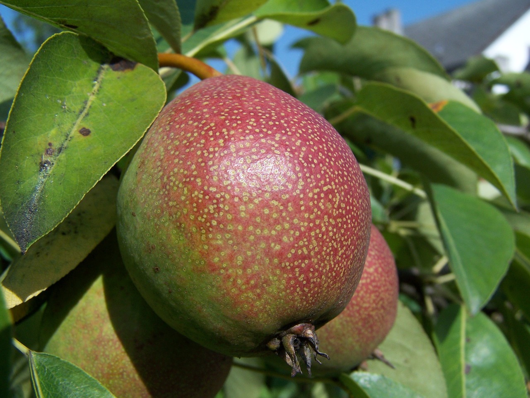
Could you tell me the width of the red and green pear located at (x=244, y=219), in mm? 64 mm
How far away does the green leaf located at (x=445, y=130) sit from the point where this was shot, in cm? 24.5 cm
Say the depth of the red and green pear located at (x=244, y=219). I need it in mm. 177 mm
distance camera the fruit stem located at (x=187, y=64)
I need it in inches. 9.0 in
